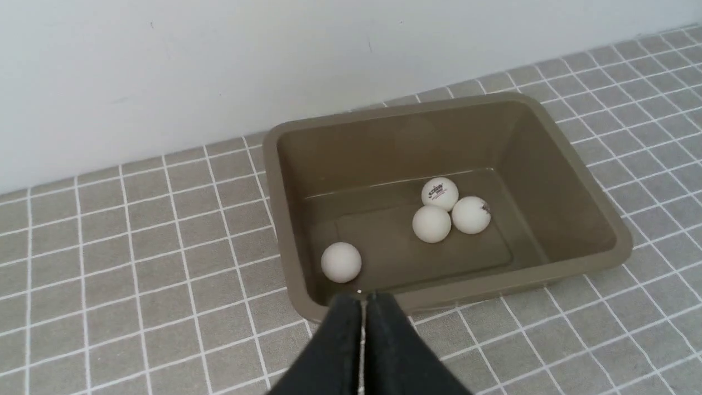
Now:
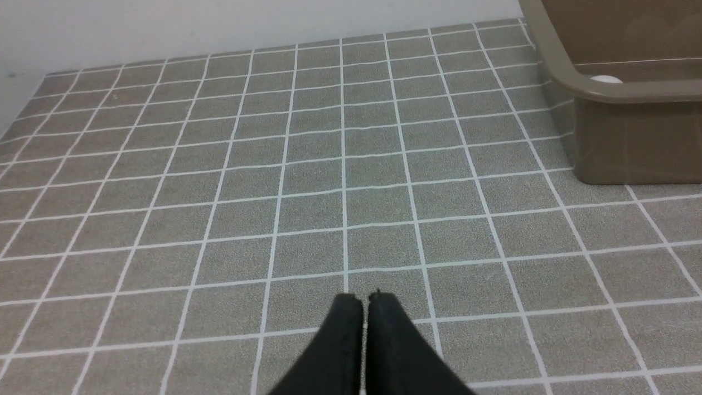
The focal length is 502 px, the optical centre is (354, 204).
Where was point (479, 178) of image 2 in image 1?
[258, 335]
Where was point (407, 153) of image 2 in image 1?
[198, 315]
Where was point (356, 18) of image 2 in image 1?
[133, 150]
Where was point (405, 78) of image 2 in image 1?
[189, 218]
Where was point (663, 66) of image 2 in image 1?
[391, 187]
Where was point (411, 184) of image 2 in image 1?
[204, 352]
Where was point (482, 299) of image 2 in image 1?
out of view
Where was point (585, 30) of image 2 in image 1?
[331, 173]
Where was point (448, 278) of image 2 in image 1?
out of view
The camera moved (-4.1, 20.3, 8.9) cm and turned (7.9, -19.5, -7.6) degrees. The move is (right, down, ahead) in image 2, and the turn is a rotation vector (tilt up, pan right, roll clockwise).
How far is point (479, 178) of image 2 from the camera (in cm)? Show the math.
Same point in image 1: (258, 335)
Lens distortion: small
With the camera's turn undone = (258, 335) rotated by (-7.9, 19.5, 7.6) degrees = (408, 407)
Parallax in y = 407 - 178 = 229 px
Pixels from centre = 407 - 204 = 203 px
Depth = (focal length * move down - pixels from centre * move ahead) / parallax = (502 * 20.3 - 203 * 8.9) / 229 = (10190.6 - 1806.7) / 229 = 8383.9 / 229 = 36.6 cm
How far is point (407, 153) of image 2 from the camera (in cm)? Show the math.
Same point in image 1: (198, 315)
Lens distortion: small
With the camera's turn undone = (198, 315) rotated by (-7.9, 19.5, 7.6) degrees = (353, 373)
Parallax in y = 373 - 153 = 220 px
Pixels from centre = 373 - 204 = 169 px
Depth = (focal length * move down - pixels from centre * move ahead) / parallax = (502 * 20.3 - 169 * 8.9) / 220 = (10190.6 - 1504.1) / 220 = 8686.5 / 220 = 39.5 cm
